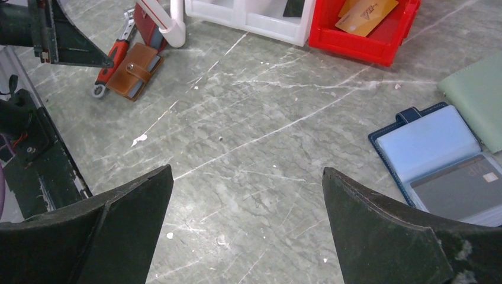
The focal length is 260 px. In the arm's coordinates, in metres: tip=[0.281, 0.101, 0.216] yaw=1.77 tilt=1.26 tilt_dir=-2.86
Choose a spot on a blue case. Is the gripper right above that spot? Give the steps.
Blue case: at (425, 147)
Where the gripper would land: (294, 211)
Gap right in the image ≈ 0.163 m
Gap up in the image ≈ 0.067 m
Image right, in the arm's axes = (cos(yaw), sin(yaw)) = (cos(1.77), sin(1.77)) = (-0.198, 0.980)
Image up, in the arm's axes = (-sin(yaw), cos(yaw)) = (-0.980, -0.198)
Move = gap right · image right + gap up · image up = 0.163 · (-0.198, 0.980) + 0.067 · (-0.980, -0.198) = (-0.098, 0.146) m
New position = tip + move = (0.281, 0.101) + (-0.098, 0.146) = (0.183, 0.247) m
Distance to move = √((-0.098)² + 0.146²) = 0.176 m
Lined up (within 0.02 m)? 0.176 ≥ 0.02, so no
